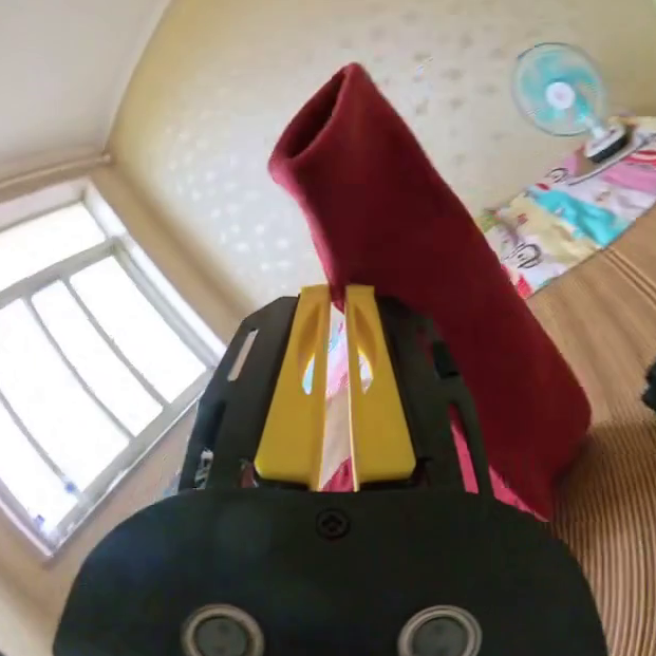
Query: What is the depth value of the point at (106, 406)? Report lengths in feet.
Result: 5 feet.
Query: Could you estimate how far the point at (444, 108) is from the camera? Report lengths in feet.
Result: 4 feet.
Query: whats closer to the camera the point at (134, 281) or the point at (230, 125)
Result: The point at (230, 125).
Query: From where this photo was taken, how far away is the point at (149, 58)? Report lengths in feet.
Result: 4 feet.
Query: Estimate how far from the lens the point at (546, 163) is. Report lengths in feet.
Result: 3 feet.
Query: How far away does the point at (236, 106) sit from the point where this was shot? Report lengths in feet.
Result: 5 feet.
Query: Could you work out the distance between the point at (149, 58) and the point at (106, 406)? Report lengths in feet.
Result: 8 feet.
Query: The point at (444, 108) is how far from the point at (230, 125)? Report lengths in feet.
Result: 4 feet.
